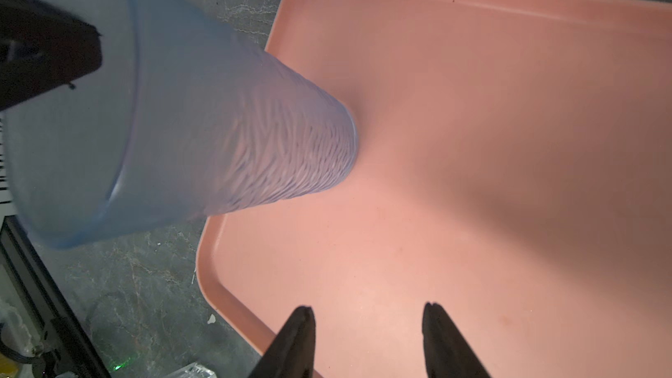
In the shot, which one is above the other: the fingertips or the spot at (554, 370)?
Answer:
The fingertips
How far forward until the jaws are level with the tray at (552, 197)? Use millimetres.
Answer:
Roughly 62 millimetres
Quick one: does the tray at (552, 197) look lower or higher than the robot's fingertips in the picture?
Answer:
Higher
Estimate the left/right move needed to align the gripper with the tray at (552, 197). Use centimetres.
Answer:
Right by 10.2 centimetres
